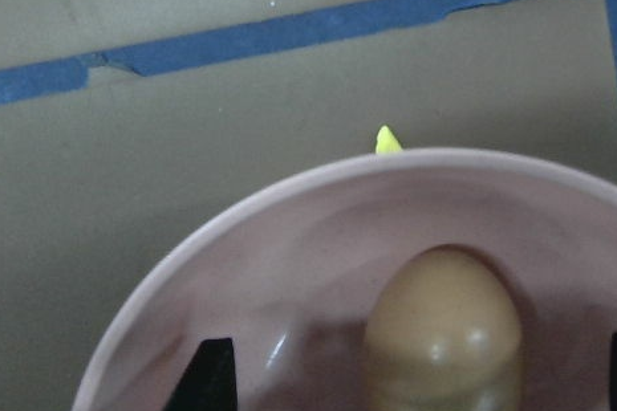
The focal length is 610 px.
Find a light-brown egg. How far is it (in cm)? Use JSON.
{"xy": [442, 336], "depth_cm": 15.5}
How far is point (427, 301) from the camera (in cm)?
15.7
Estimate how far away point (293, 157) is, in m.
0.181
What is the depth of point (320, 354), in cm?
17.8
